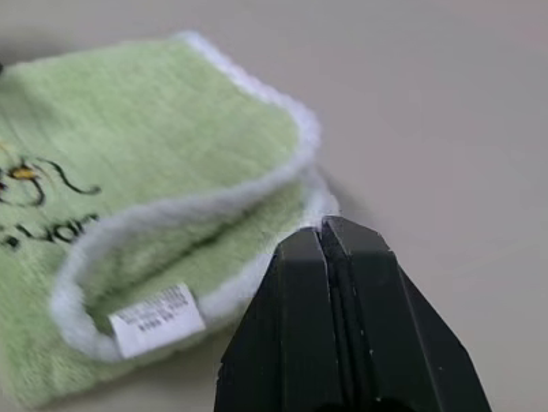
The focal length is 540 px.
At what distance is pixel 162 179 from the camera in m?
0.204

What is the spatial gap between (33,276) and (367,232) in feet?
0.394

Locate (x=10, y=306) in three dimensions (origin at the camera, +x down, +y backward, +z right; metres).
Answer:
(0.030, -0.161, -0.080)

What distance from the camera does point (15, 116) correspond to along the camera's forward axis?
0.734 feet

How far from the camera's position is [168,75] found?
9.85 inches

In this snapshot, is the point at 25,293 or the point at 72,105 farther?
the point at 72,105

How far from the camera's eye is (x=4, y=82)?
23.9 cm

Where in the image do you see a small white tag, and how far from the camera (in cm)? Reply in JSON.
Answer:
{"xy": [156, 321], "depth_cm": 15.6}

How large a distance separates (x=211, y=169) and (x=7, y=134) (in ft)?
0.279

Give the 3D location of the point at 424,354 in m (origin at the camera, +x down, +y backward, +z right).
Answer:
(0.018, -0.064, 0.018)

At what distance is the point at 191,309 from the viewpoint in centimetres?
16.1

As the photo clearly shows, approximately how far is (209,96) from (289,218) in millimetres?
81

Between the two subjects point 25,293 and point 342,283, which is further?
point 25,293

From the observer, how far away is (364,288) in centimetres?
7.1

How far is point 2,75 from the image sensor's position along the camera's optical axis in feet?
0.792

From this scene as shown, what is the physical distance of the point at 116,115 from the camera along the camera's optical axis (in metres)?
0.232

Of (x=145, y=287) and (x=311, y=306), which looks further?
(x=145, y=287)

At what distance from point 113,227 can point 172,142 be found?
0.195ft
